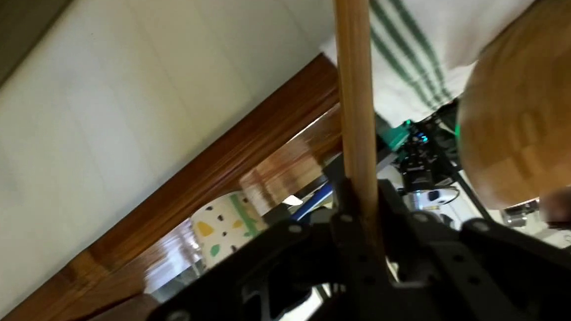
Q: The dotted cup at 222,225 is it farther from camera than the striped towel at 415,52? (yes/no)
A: Yes
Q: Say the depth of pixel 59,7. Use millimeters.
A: 521 millimeters
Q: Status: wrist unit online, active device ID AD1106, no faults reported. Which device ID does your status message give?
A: The device ID given is AD1106.
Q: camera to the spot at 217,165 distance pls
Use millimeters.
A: 316 millimeters
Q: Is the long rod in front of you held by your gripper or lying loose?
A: The rod appears to be held by my gripper.
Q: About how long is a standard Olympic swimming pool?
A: A standard Olympic swimming pool is 50 metres long.
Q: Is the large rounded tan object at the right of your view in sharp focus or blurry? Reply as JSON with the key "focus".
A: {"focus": "blurry"}
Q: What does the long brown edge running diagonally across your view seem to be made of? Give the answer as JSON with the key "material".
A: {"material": "wood"}
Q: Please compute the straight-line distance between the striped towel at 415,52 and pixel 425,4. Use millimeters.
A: 34 millimeters
